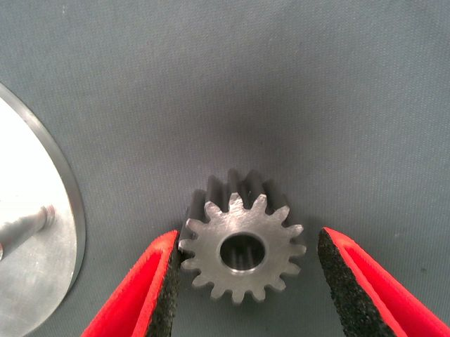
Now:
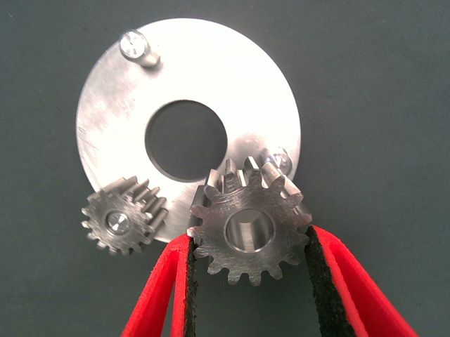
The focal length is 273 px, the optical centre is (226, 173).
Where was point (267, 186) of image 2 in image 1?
moved
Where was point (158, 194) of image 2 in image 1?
out of view
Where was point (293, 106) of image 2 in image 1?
[22, 132]
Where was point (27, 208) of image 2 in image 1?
out of view
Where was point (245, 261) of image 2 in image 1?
moved
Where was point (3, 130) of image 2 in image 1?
out of view
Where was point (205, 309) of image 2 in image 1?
out of view
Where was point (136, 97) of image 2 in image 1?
out of view
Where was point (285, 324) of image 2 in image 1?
out of view
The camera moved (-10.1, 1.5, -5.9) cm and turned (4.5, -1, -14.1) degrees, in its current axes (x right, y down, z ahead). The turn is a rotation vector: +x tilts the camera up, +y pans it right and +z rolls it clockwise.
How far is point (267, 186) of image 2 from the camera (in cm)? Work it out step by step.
Same point in image 1: it moved, so can't triangulate
Depth ≈ 8.6 cm
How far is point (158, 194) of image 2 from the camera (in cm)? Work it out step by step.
Same point in image 1: out of view, so can't triangulate
Depth ≈ 16.9 cm
